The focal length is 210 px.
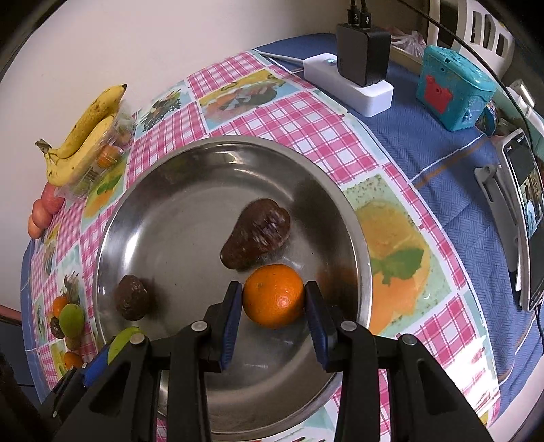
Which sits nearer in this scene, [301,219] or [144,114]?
[301,219]

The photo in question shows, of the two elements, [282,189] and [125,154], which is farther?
[125,154]

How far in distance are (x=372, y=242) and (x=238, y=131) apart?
160 mm

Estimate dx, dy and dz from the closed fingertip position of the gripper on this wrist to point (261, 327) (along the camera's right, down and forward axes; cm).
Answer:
(-0.8, 3.0, 0.7)

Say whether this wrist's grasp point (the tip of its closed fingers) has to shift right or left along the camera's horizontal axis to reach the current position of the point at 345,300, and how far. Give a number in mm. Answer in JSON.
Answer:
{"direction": "right", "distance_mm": 42}

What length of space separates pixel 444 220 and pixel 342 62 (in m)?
0.179

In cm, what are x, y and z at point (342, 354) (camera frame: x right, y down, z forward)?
(2.7, 4.6, 6.6)

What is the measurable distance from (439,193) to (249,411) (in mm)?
221

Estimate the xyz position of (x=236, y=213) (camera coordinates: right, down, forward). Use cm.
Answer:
(-2.8, -1.6, 16.7)

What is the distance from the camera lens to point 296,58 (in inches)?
9.66

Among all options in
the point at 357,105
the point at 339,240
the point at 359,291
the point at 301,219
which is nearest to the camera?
the point at 359,291

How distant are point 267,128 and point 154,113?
250 millimetres

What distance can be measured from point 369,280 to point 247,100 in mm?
228

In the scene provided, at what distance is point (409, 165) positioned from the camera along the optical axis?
0.146 m

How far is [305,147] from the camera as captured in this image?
17.0 cm

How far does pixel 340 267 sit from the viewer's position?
0.393 feet

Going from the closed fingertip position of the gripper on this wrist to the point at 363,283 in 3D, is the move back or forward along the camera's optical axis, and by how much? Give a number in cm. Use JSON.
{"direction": "back", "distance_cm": 2.9}

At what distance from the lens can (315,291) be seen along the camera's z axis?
0.106 meters

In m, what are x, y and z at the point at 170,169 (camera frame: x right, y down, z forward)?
(-0.093, -0.059, 0.171)

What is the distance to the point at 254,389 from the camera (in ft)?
0.391

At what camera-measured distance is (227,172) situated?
6.69 inches

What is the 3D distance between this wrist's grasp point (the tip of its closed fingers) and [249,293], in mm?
21

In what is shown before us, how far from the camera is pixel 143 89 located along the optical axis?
0.280 meters

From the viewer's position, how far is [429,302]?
0.367ft

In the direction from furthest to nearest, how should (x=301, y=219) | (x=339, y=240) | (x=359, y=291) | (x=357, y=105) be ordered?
(x=357, y=105) → (x=301, y=219) → (x=339, y=240) → (x=359, y=291)

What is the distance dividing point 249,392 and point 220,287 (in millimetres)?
85

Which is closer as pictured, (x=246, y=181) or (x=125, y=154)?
(x=246, y=181)
